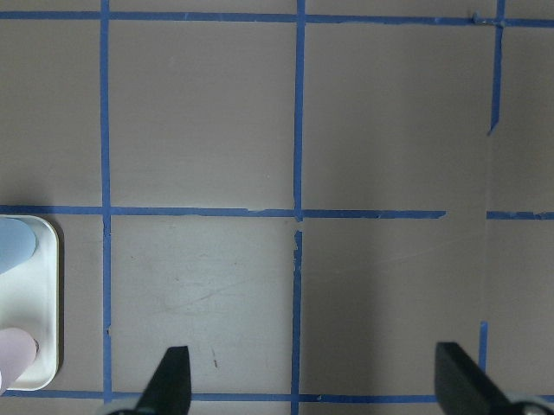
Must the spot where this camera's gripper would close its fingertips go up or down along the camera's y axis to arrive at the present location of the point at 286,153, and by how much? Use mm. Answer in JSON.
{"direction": "up", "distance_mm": 127}

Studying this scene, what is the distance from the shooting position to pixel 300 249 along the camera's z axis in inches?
19.95

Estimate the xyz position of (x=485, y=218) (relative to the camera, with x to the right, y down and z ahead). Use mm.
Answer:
(259, 12, 506)

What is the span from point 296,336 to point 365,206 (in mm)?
188

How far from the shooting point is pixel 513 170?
503 millimetres

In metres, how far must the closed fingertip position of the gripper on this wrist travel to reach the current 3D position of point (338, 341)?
0.38

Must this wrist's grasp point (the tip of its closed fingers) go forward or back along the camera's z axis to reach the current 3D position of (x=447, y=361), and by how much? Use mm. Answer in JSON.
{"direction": "back", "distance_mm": 26}

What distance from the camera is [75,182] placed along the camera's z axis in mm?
500

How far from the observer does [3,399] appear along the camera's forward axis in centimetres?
51.5

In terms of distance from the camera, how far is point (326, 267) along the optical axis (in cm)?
50.8

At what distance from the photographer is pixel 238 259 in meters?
0.51

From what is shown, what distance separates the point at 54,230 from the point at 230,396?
1.002 ft

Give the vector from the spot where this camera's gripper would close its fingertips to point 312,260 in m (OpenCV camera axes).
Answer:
(0.029, 0.008, 0.347)

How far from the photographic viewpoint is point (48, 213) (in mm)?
502

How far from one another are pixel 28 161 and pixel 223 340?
0.33 metres

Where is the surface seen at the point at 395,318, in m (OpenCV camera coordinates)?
(0.148, 0.140, 0.512)

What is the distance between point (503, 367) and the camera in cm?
51.7

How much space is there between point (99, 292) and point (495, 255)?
50.4cm

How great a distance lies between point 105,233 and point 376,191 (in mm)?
344

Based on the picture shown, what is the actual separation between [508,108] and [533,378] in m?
0.35

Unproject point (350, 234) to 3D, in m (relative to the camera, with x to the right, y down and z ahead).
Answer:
(0.089, 0.032, 0.506)

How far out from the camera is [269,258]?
50.7 centimetres
